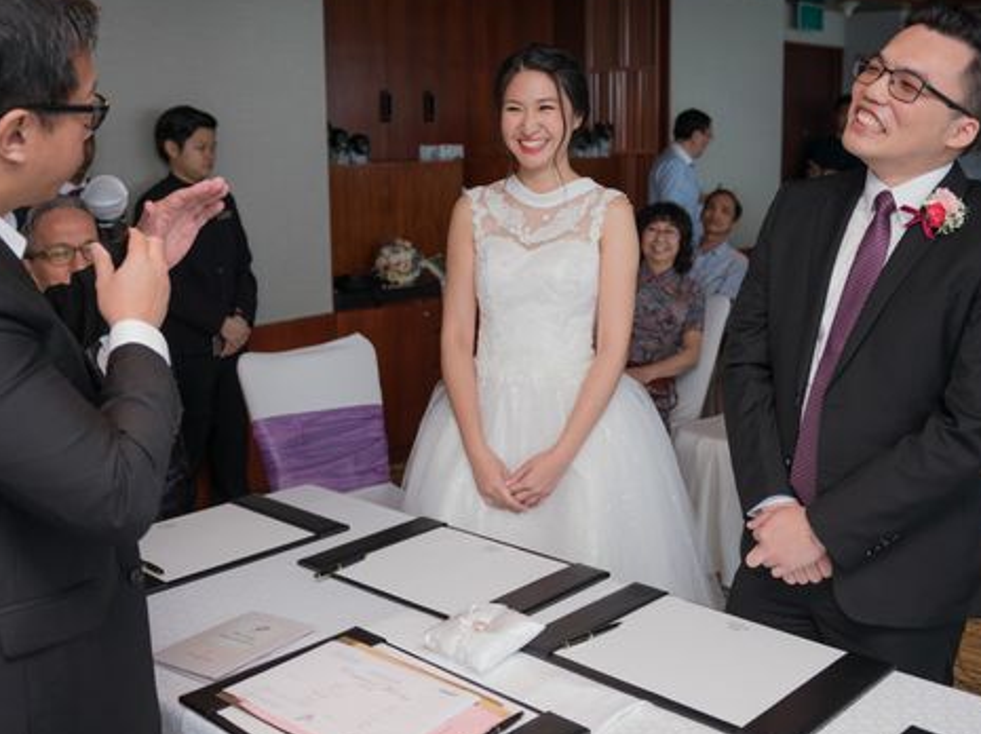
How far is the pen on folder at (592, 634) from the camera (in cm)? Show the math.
Edge pixels: (555, 649), (621, 620)
Actual span ≈ 10.8 cm
Span in the image = sqrt((621 - 555)^2 + (649 - 620)^2) = 72 px
Focal length ≈ 1140 px
Depth = focal length * actual span / span in the image = 1140 * 10.8 / 72 = 171.0 cm
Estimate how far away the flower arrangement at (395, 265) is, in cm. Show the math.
Edge pixels: (399, 237), (399, 288)
Actual span ≈ 25.6 cm
Span in the image = 288 - 237 = 51 px
Depth = focal length * actual span / span in the image = 1140 * 25.6 / 51 = 572.2 cm
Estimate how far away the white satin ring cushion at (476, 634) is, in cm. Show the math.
Edge pixels: (423, 643), (544, 626)
Actual span ≈ 17.4 cm
Span in the image = sqrt((544 - 423)^2 + (643 - 626)^2) = 122 px
Depth = focal length * actual span / span in the image = 1140 * 17.4 / 122 = 162.6 cm
